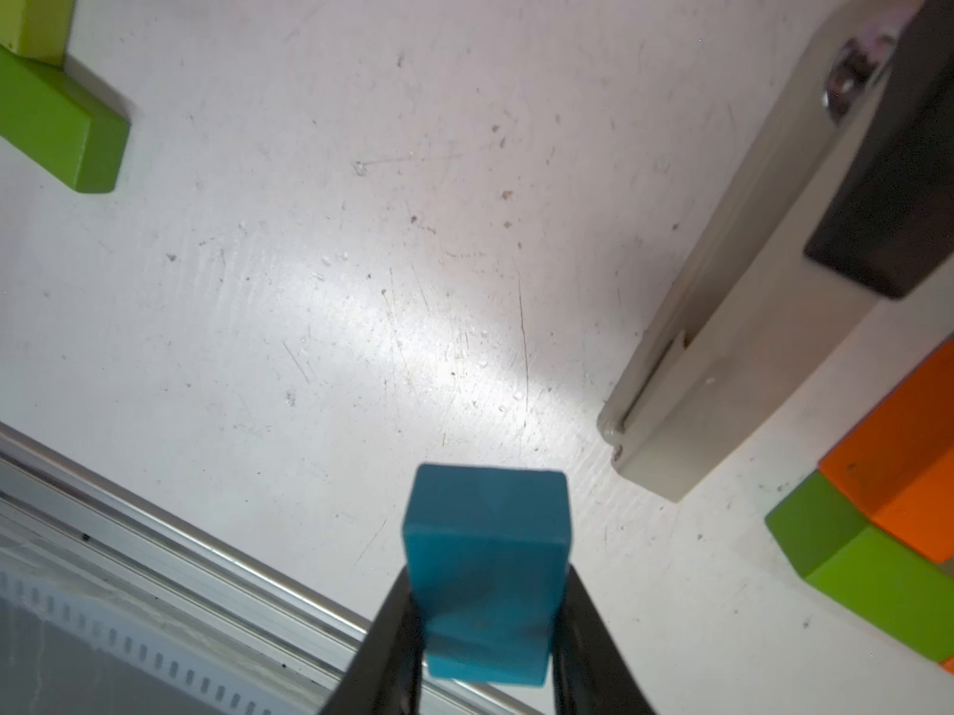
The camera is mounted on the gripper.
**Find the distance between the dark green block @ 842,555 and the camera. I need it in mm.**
141 mm

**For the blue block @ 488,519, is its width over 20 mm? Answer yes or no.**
yes

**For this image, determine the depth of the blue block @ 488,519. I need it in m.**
0.07 m

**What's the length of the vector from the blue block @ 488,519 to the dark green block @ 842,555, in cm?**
14 cm

